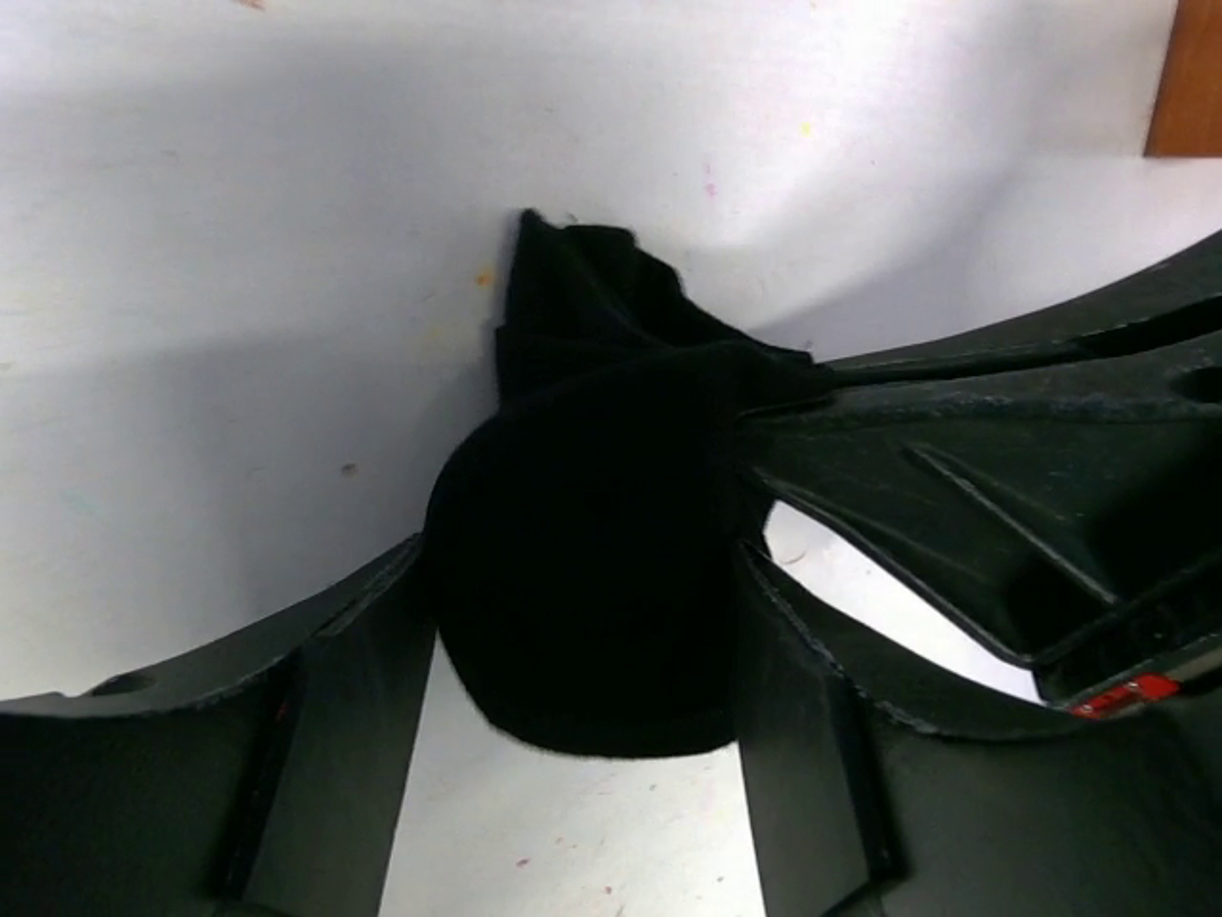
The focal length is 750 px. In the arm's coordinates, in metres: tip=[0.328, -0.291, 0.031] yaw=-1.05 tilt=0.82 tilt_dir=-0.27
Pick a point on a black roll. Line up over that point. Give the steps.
Black roll: pixel (573, 381)
Going straight down, the gripper lands at: (578, 552)
Gap right in the image ~ -0.005 m
Gap up in the image ~ 0.036 m
Image right, in the arm's axes = (cos(yaw), sin(yaw)) = (cos(-1.05), sin(-1.05)) = (0.498, -0.867)
Image up, in the arm's axes = (-sin(yaw), cos(yaw)) = (0.867, 0.498)
Move = gap right * image right + gap up * image up = -0.005 * (0.498, -0.867) + 0.036 * (0.867, 0.498) = (0.029, 0.022) m
New position = tip + move = (0.328, -0.291) + (0.029, 0.022) = (0.357, -0.269) m
Distance to move = sqrt(0.029**2 + 0.022**2) = 0.036 m
Lined up before the move (within 0.02 m)? 0.036 >= 0.02, so no
